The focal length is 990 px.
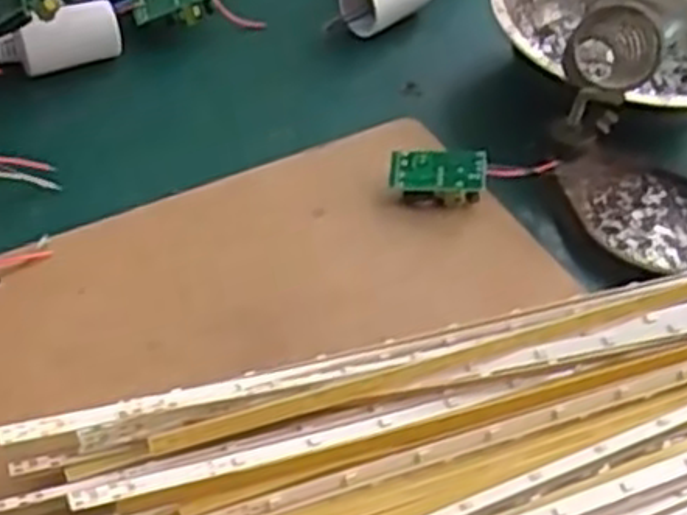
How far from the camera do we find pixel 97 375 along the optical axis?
33.6 centimetres

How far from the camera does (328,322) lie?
36.2cm

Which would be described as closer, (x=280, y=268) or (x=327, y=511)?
(x=327, y=511)

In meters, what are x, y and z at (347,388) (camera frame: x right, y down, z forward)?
(0.001, 0.043, 0.323)

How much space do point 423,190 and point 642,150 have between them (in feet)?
0.361

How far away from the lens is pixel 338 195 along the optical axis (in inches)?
16.06

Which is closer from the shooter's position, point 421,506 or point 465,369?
point 421,506

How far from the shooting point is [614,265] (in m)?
0.400

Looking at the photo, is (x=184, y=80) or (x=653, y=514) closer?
(x=653, y=514)

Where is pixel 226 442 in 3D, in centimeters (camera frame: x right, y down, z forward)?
(-3.7, 5.9, 31.1)

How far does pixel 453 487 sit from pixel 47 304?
159mm

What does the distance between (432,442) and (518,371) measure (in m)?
0.043

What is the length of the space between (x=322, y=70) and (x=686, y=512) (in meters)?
0.261

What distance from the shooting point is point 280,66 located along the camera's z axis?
0.469 metres

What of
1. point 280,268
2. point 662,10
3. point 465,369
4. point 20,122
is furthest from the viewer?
point 662,10

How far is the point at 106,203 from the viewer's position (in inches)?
15.74

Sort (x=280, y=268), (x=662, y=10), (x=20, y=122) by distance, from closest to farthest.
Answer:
(x=280, y=268)
(x=20, y=122)
(x=662, y=10)

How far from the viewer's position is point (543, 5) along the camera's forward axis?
0.494 metres

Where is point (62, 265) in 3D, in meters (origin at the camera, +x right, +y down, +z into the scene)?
(-0.105, 0.003, 0.367)

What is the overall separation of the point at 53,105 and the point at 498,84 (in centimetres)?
20.4

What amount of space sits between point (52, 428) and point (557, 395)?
0.166 meters

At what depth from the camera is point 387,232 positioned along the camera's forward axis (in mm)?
398

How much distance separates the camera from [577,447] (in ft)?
1.045
